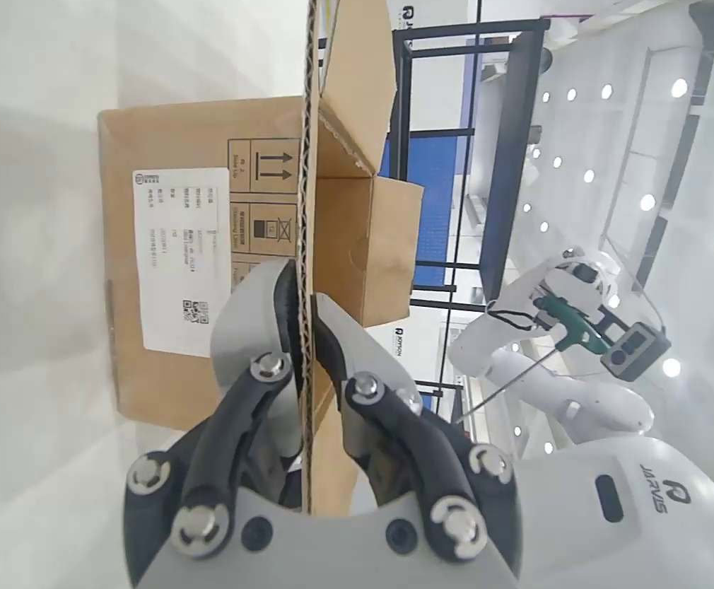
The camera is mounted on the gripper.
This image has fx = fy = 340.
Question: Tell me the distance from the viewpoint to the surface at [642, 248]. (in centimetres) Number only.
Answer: 429.5

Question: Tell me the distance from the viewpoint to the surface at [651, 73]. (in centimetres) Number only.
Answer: 398.2

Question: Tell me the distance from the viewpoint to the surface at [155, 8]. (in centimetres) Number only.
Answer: 24.4

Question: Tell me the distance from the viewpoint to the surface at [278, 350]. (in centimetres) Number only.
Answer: 9.7

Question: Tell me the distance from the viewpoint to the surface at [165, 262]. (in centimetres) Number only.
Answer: 21.6

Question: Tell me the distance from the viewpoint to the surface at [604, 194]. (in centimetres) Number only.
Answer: 475.4

